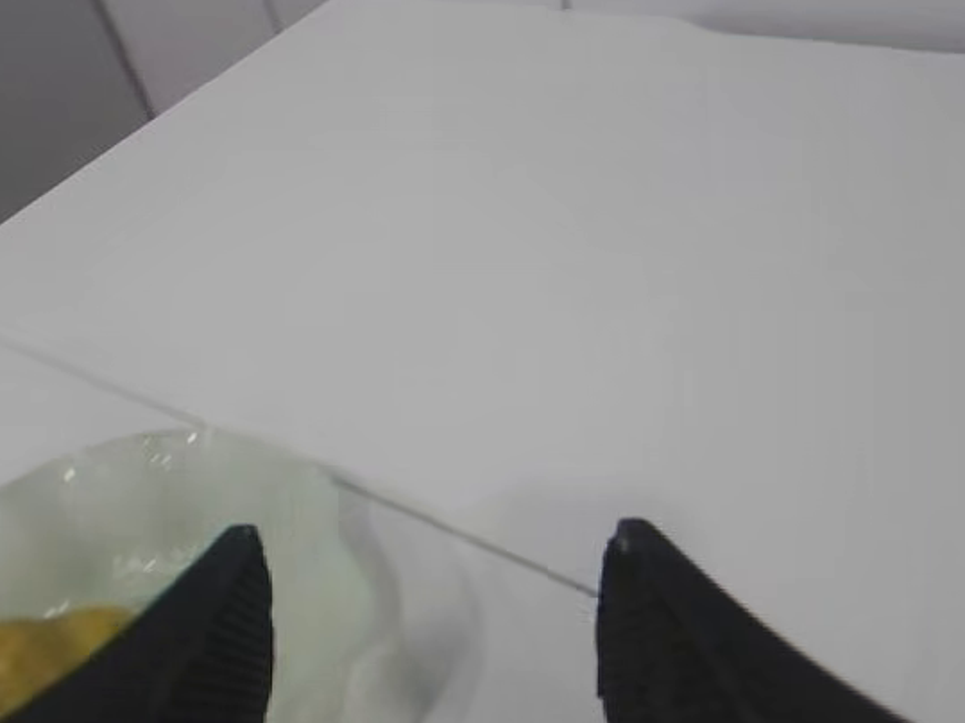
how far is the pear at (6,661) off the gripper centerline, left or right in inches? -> left 6.2
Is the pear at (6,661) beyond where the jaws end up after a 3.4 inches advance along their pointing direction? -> yes
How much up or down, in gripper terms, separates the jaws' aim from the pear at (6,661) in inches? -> down 6.6
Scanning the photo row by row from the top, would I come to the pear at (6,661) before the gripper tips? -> no
